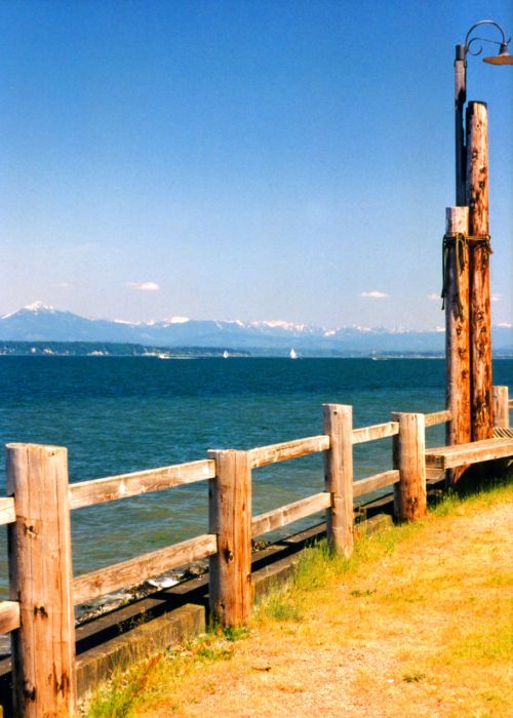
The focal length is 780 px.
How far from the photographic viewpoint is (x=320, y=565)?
7.43m

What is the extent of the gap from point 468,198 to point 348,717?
307 inches

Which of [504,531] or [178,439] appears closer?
[504,531]

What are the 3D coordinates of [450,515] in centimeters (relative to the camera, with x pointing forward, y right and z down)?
(955, 239, 192)

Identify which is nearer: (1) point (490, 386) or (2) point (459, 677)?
(2) point (459, 677)

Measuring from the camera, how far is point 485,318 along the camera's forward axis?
10.7 m

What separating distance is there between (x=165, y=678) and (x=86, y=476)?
1908cm

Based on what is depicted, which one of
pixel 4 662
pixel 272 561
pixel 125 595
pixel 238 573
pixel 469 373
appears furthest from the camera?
pixel 469 373

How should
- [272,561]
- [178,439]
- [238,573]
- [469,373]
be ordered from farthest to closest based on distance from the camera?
1. [178,439]
2. [469,373]
3. [272,561]
4. [238,573]

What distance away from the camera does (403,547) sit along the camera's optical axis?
8391 millimetres

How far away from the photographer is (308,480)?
64.3ft

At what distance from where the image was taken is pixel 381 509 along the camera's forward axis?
32.0 ft

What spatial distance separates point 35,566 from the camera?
4375 millimetres

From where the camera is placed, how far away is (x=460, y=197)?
10.8 meters

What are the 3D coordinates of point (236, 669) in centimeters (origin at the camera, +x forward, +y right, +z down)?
(534, -14, 213)

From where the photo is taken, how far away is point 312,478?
1992 centimetres

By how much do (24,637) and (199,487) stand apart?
14279 millimetres

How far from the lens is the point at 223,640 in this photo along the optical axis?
19.4 feet

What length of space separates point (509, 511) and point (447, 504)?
2.43ft

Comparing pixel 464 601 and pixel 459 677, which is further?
pixel 464 601

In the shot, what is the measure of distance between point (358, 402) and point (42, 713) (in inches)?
2310

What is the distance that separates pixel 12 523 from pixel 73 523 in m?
10.6

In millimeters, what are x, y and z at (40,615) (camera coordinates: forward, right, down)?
(4383, -1217, 1448)
